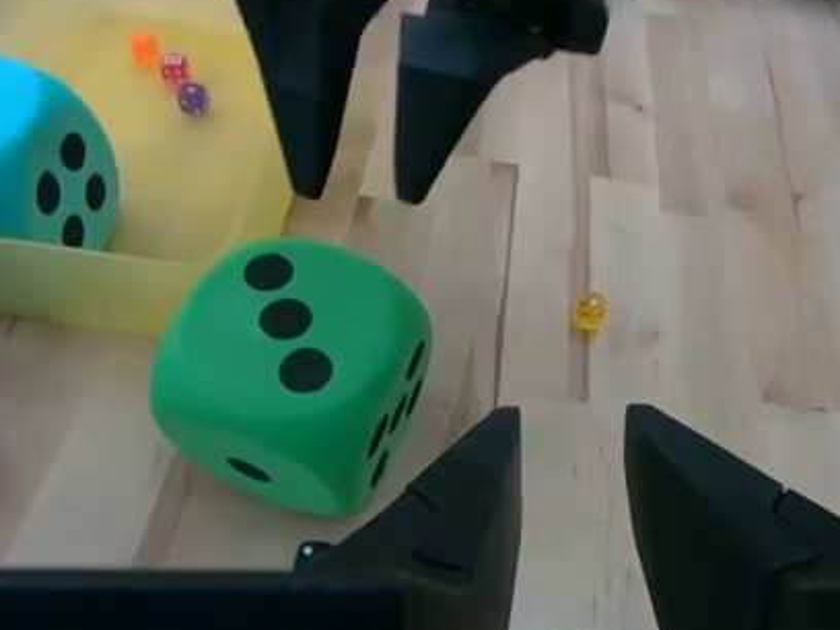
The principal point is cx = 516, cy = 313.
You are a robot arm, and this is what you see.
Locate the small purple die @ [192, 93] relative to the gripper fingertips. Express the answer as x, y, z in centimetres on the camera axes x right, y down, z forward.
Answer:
(-19.3, -14.3, 26.5)
